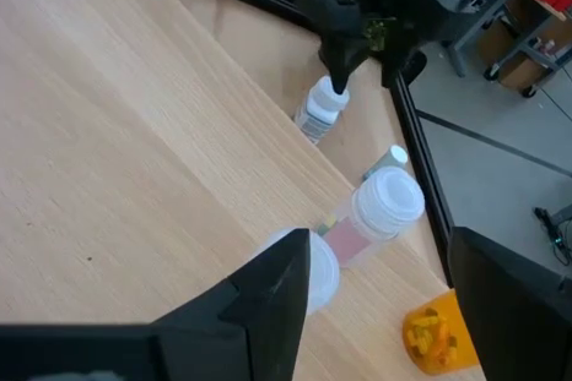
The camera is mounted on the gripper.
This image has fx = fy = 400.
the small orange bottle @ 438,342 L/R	right
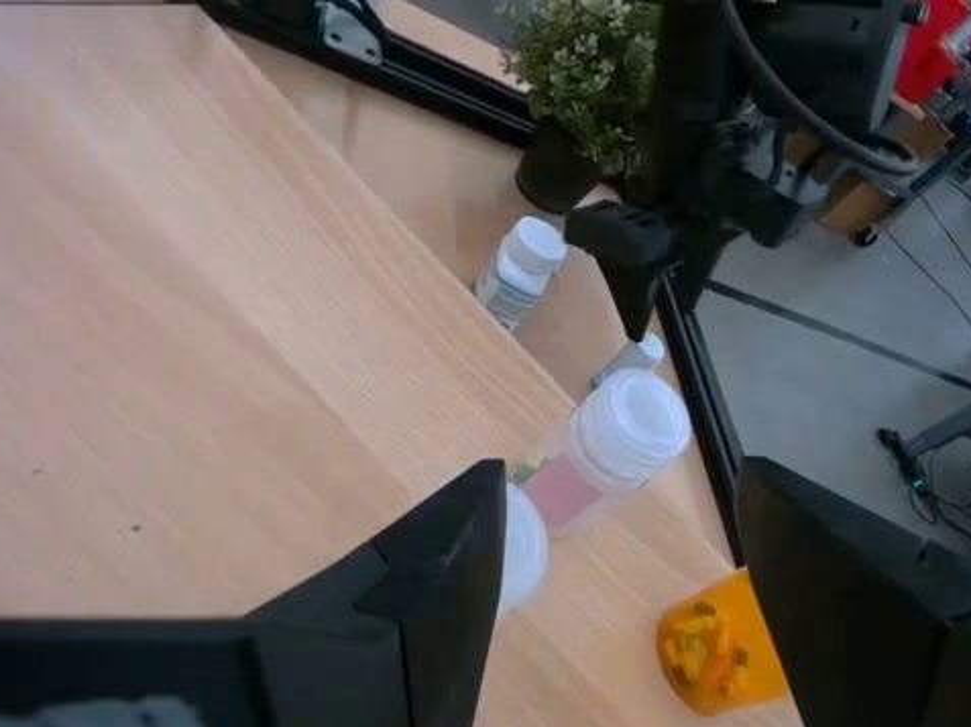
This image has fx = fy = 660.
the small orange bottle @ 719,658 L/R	right
